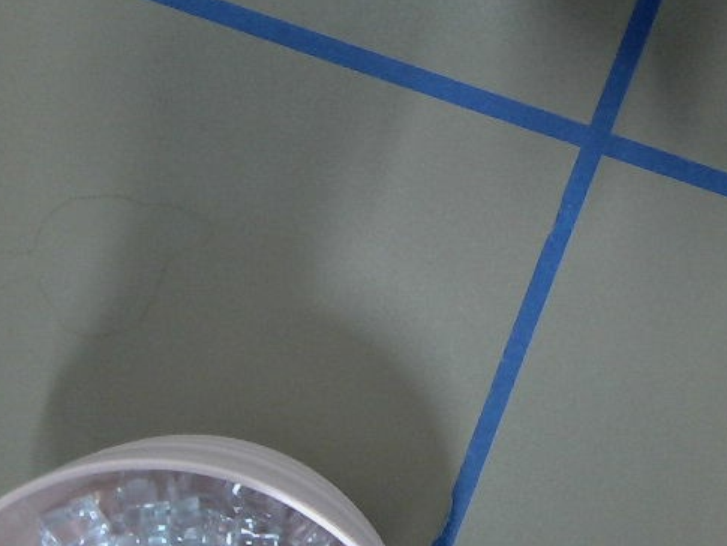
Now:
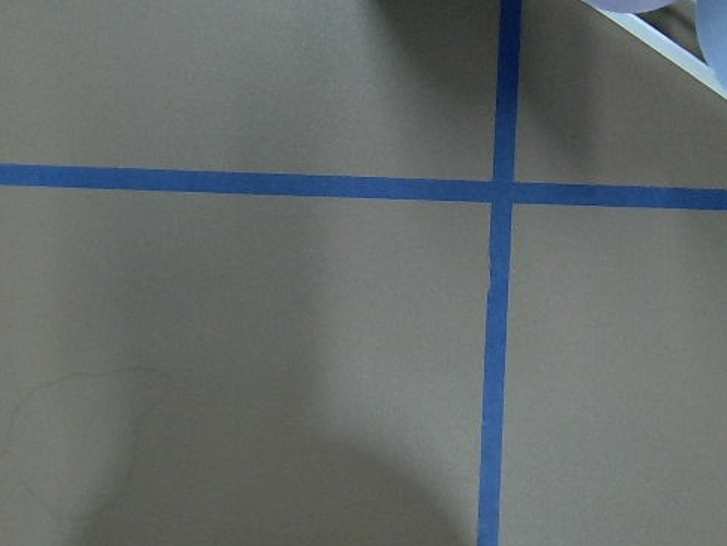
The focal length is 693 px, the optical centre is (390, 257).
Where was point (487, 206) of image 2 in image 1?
[575, 149]
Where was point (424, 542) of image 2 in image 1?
[411, 452]
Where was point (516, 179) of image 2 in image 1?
[613, 130]
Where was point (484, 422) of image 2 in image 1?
[503, 359]
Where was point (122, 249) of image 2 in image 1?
[195, 84]
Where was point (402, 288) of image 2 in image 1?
[464, 207]
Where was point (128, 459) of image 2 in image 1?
[148, 294]
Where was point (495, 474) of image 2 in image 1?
[497, 410]
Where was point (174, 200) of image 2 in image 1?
[261, 48]
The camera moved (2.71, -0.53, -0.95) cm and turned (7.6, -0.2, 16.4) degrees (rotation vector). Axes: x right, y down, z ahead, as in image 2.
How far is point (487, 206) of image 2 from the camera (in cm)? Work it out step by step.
Same point in image 1: (575, 149)
Lens distortion: small
Without the rotation = (575, 149) rotated by (-7.6, 0.2, -16.4) degrees = (550, 193)
Parallax in x = 550 - 487 = 63 px
Pixels from centre = 550 - 390 = 160 px
Depth = (focal length * move right - pixels from centre * move ahead) / parallax = (693 * 2.71 - 160 * (-0.95)) / 63 = (1878.03 - (-152)) / 63 = 2030.03 / 63 = 32.2 cm
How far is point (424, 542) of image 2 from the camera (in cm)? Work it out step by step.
Same point in image 1: (411, 452)
Lens distortion: small
Without the rotation = (411, 452) rotated by (-7.6, 0.2, -16.4) degrees = (485, 539)
Parallax in x = 485 - 424 = 61 px
Pixels from centre = 485 - 390 = 95 px
Depth = (focal length * move right - pixels from centre * move ahead) / parallax = (693 * 2.71 - 95 * (-0.95)) / 61 = (1878.03 - (-90.25)) / 61 = 1968.28 / 61 = 32.3 cm
